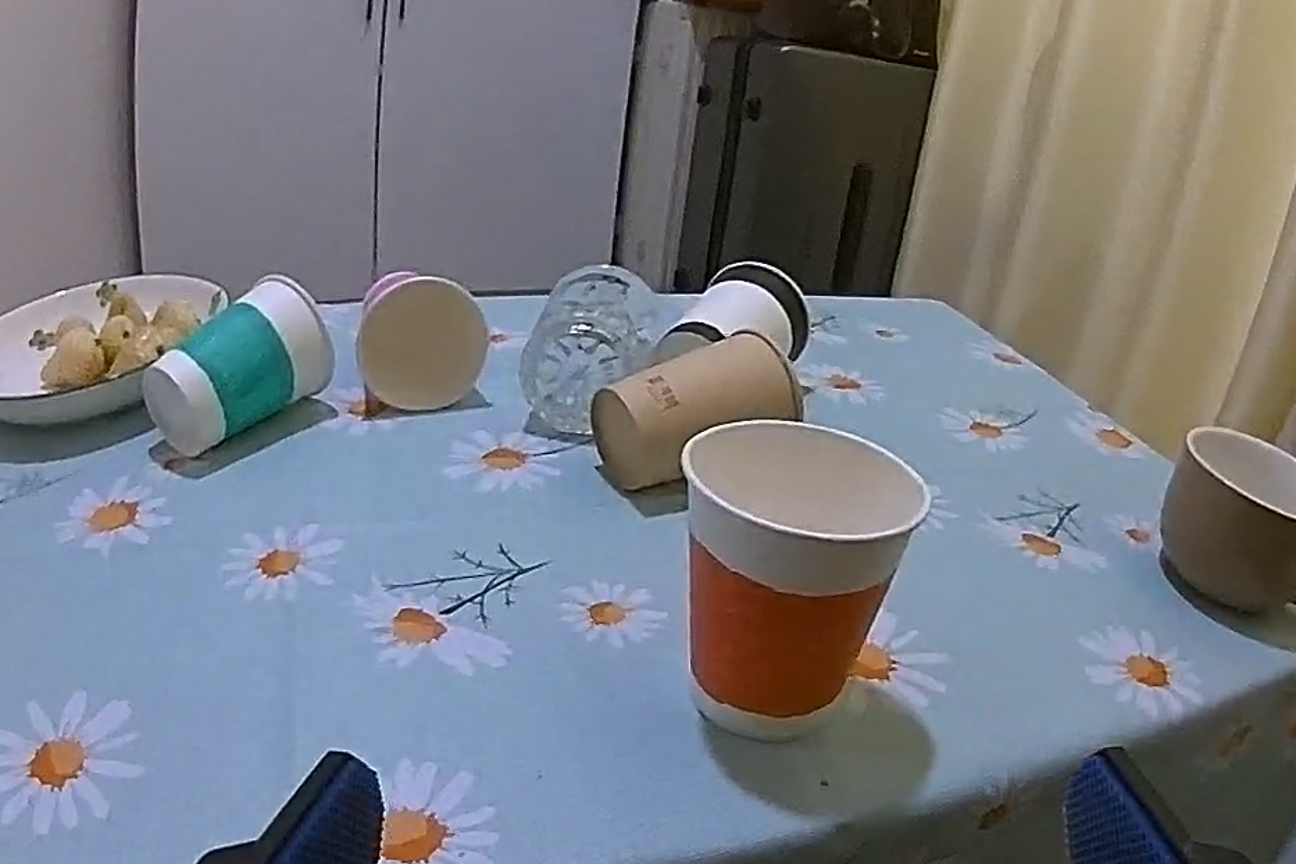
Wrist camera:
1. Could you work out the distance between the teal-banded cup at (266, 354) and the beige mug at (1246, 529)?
49.8 cm
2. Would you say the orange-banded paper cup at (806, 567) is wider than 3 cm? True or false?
True
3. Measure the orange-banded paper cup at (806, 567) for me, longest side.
10.3 cm
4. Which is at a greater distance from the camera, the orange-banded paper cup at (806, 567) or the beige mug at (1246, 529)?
The beige mug
